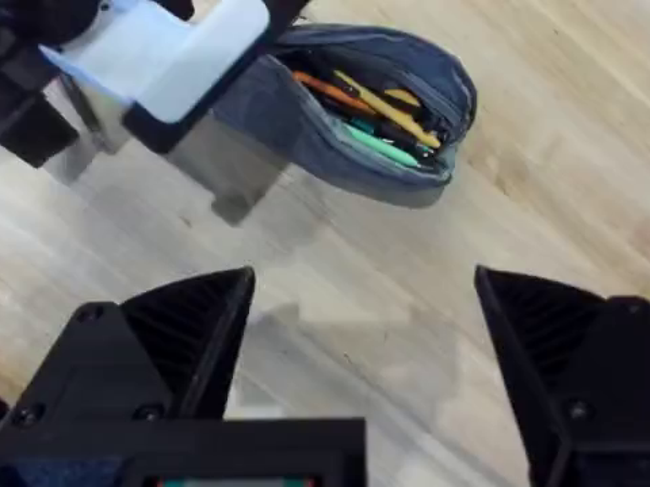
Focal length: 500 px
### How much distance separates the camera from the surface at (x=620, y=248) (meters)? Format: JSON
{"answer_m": 0.48}

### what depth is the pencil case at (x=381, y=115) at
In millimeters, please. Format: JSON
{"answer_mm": 432}

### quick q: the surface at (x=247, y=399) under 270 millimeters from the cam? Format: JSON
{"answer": false}

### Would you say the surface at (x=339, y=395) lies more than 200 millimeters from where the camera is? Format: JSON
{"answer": true}

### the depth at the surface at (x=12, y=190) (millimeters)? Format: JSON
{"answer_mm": 430}

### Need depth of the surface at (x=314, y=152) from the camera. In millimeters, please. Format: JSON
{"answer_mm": 420}

